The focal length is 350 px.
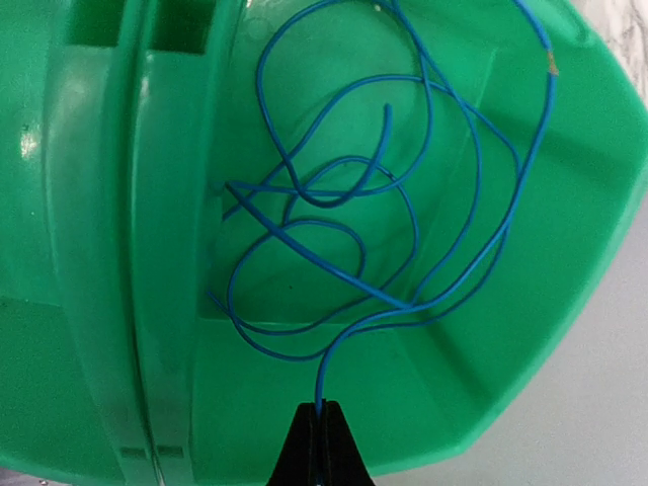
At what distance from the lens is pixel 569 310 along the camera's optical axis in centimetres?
8.4

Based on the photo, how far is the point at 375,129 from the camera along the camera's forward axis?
0.123m

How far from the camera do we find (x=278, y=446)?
105 mm

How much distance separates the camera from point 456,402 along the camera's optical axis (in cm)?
12.2

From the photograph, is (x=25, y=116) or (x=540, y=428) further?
(x=540, y=428)

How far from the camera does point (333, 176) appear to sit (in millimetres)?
129

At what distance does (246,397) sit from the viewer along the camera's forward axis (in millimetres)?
120

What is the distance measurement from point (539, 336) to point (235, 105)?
12.4cm

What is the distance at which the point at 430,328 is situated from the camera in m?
0.146

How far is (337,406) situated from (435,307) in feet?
0.246

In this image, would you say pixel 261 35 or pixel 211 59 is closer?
pixel 211 59

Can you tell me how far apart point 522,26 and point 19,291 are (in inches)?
8.67

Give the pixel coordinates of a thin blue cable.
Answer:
(334, 244)

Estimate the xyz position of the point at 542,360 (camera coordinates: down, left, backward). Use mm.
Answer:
(40, -75, -94)

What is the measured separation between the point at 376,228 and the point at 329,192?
0.028 metres

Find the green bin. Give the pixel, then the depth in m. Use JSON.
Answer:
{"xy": [506, 335], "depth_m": 0.106}

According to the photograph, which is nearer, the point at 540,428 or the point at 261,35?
the point at 261,35

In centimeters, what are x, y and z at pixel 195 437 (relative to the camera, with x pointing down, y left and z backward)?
(6.6, 4.0, -9.9)

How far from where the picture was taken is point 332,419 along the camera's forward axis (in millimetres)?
80
